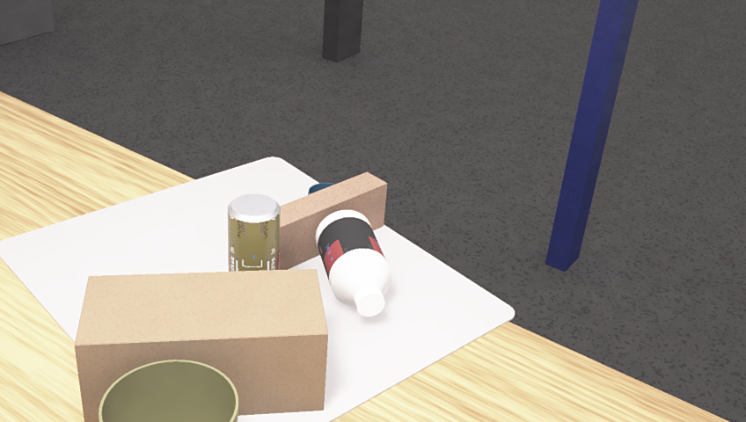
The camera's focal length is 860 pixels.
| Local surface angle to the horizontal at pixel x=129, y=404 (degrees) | 82° |
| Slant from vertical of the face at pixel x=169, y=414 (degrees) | 15° |
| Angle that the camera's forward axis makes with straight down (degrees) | 59° |
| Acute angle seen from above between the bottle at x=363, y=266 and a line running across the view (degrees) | 76° |
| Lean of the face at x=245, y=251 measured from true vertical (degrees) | 0° |
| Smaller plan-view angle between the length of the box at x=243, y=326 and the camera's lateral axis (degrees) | 9° |
